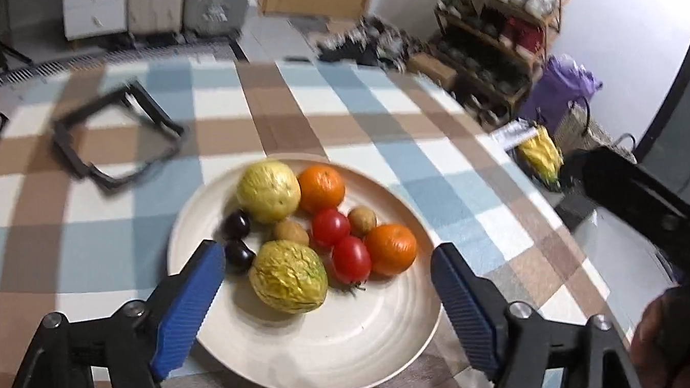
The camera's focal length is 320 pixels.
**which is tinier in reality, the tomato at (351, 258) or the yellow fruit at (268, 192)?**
tomato

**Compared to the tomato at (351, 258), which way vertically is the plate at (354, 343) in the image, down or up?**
down

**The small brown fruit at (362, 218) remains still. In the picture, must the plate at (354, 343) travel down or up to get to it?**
up

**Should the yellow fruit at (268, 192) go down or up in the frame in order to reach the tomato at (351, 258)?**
down

